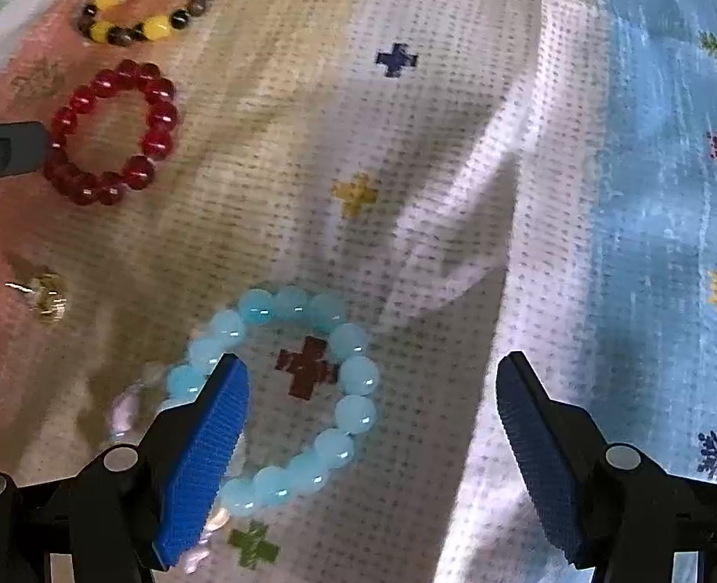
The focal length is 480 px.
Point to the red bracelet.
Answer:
[110,144]

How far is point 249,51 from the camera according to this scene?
0.592 ft

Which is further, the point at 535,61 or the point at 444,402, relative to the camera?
the point at 535,61

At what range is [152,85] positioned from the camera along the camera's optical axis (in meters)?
0.18

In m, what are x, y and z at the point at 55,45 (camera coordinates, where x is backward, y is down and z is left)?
(-0.205, -0.133, 0.174)

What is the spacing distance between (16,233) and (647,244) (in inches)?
9.85

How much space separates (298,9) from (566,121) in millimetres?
123

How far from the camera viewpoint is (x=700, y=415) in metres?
0.12

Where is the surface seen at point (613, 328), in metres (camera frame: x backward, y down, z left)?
(-0.136, 0.013, -0.080)

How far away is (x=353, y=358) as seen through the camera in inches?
5.58

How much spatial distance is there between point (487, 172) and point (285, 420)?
0.335 feet

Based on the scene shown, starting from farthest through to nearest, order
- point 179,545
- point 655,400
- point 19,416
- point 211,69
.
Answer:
point 211,69 → point 19,416 → point 655,400 → point 179,545

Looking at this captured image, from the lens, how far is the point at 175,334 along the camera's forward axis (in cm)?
15.2

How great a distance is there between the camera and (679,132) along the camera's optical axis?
149 millimetres

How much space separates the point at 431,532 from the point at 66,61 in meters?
0.27

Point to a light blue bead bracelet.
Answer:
(289, 401)

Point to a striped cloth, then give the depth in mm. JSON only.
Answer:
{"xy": [656, 126], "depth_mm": 151}

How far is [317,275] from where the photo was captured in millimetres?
151

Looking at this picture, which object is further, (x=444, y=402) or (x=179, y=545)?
(x=444, y=402)

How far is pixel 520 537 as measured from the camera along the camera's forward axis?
4.78 inches
